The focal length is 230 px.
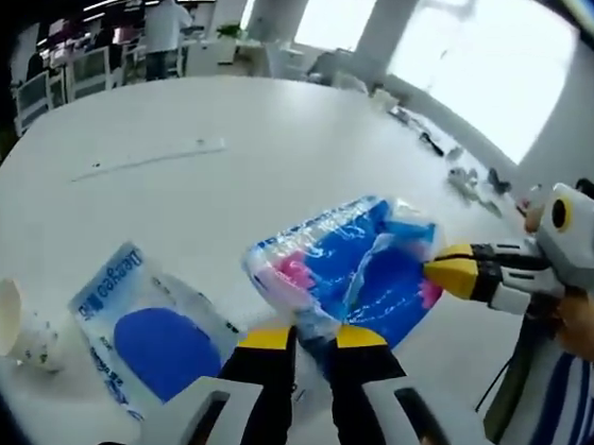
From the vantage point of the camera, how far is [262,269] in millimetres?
122

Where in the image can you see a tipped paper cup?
(14, 324)

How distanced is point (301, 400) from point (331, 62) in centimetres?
242.4

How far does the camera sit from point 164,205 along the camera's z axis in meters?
0.249

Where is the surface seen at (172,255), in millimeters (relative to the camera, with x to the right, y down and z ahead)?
(-130, 33, 209)

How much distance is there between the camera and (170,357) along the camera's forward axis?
0.135 m

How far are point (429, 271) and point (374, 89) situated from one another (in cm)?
217.0

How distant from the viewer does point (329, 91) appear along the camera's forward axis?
2.905 feet

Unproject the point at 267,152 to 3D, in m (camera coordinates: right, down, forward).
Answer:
(-0.053, -0.124, 0.384)

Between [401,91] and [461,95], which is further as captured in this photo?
[401,91]

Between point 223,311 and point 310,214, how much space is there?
172 mm

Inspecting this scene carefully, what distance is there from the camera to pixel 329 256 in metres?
0.137

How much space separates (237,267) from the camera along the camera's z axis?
0.223 meters

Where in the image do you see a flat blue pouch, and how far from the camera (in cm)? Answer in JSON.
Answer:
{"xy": [149, 335], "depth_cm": 14.0}

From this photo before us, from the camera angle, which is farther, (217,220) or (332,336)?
(217,220)

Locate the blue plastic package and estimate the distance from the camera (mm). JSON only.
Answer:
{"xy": [351, 271], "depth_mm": 132}

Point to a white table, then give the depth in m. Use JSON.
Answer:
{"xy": [292, 149], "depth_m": 0.414}

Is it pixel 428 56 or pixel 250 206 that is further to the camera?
pixel 428 56

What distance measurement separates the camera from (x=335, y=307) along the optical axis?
113 mm

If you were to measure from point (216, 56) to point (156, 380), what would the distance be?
3017 millimetres

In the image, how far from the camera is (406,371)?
0.180 meters
